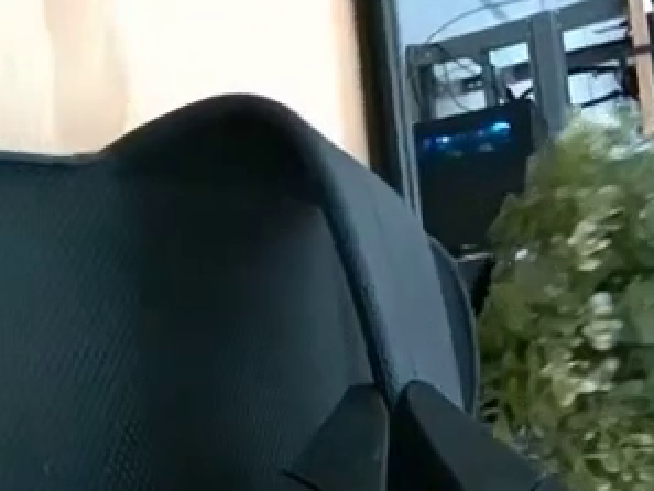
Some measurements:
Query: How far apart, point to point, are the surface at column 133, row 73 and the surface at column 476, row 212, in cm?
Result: 233.6
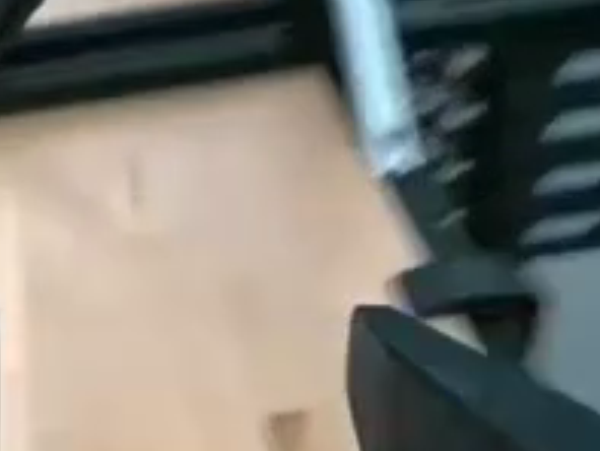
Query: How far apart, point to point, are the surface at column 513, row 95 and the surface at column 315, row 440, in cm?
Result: 34.4
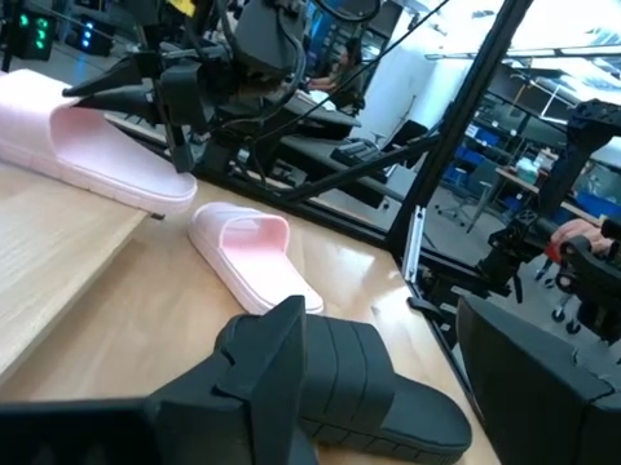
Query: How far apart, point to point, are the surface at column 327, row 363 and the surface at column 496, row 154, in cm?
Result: 454.6
